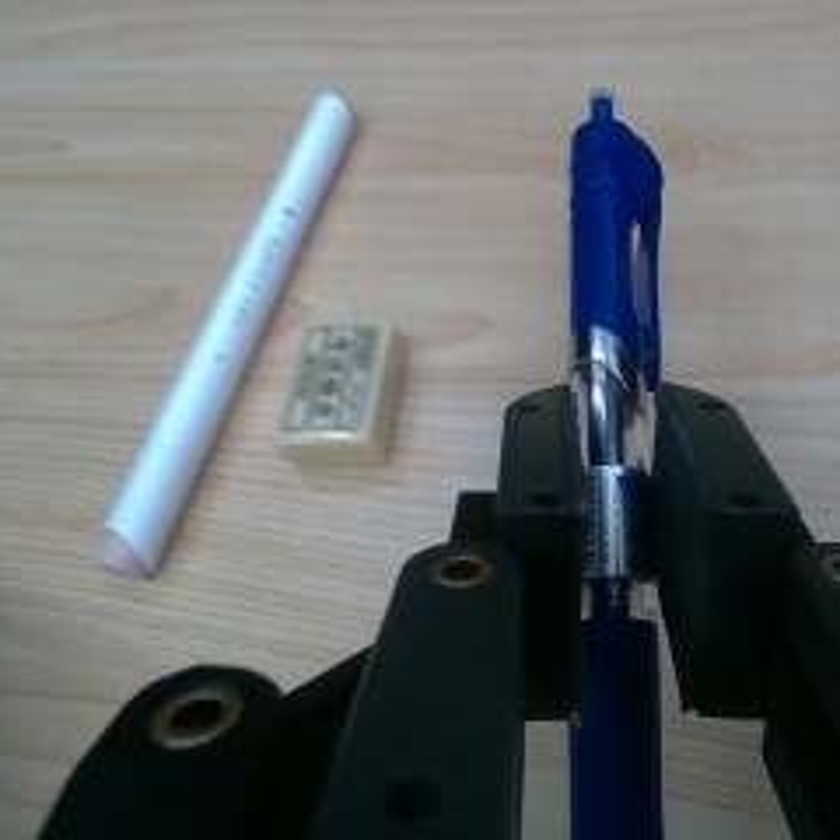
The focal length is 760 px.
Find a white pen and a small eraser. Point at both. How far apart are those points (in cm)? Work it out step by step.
White pen: at (232, 323), depth ≈ 18.5 cm
Small eraser: at (341, 397), depth ≈ 16.5 cm
Offset across the image ≈ 3.7 cm
Depth offset = 18.5 - 16.5 = 2.0 cm
Straight-line distance = sqrt(offset across the image^2 + depth offset^2) = sqrt(3.7^2 + 2.0^2) = 4.2 cm
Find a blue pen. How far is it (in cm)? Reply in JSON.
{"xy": [614, 330], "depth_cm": 11.6}
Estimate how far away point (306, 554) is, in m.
0.161
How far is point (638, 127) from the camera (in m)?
0.211
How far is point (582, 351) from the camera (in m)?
0.116
